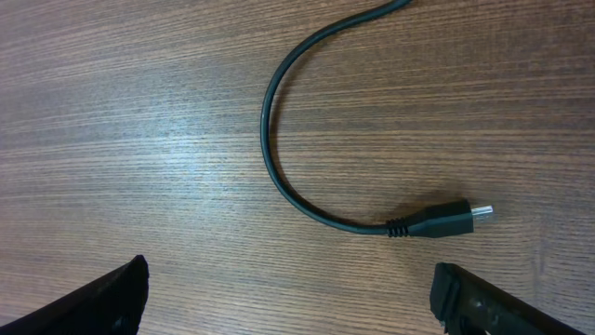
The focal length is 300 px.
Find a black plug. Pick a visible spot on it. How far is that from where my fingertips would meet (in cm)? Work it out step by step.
Where the fingertips would meet: at (293, 277), depth ≈ 9.5 cm
Black plug: at (444, 220), depth ≈ 15.2 cm
Ahead = object depth − fingertip depth = 15.2 − 9.5 = 5.7 cm
Right of the fingertips ≈ 7.7 cm
Down from the fingertips ≈ -0.8 cm
Total distance = √(ahead² + right² + down²) = √(5.7² + 7.7² + (-0.8)²) = 9.6 cm
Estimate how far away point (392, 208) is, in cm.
17.5
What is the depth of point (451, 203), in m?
0.159
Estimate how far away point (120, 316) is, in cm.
8.1
